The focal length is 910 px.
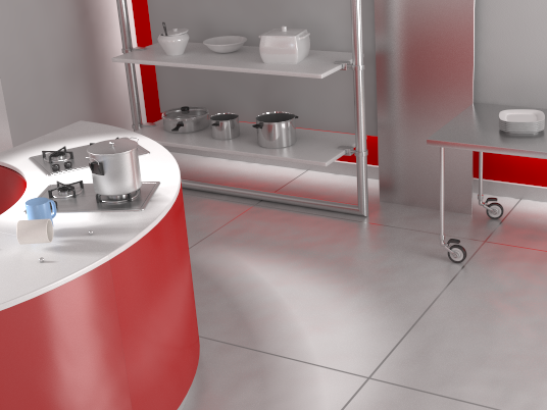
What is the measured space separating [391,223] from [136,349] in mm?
2428

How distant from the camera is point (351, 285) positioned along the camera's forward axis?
4.59m

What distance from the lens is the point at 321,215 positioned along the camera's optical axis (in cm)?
547

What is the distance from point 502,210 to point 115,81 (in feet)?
9.61

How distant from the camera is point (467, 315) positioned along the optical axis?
13.8 feet

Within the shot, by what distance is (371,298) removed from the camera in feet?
14.6

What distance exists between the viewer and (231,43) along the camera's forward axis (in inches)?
224

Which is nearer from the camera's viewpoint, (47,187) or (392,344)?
(47,187)

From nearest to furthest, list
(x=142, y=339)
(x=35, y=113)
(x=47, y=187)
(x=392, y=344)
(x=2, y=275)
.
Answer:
(x=2, y=275)
(x=142, y=339)
(x=47, y=187)
(x=392, y=344)
(x=35, y=113)

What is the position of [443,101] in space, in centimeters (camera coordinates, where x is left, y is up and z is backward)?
(-98, 59, -516)

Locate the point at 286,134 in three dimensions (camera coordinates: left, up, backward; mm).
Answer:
(-77, 422, -5389)

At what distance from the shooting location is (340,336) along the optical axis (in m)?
4.12

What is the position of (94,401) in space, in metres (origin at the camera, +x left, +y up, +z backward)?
(0.59, -0.65, -3.04)

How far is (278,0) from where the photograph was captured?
557 cm

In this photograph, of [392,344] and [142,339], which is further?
[392,344]

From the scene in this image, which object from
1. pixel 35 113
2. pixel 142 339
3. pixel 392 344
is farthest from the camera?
pixel 35 113

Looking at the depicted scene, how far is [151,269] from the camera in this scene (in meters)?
3.23

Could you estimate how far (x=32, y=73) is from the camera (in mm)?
5827

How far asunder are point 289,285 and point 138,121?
78.0 inches

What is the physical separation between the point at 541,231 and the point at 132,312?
276 centimetres

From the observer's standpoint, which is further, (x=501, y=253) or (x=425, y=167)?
(x=425, y=167)

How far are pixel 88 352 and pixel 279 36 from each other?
2686 millimetres

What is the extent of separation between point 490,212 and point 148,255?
8.67 feet
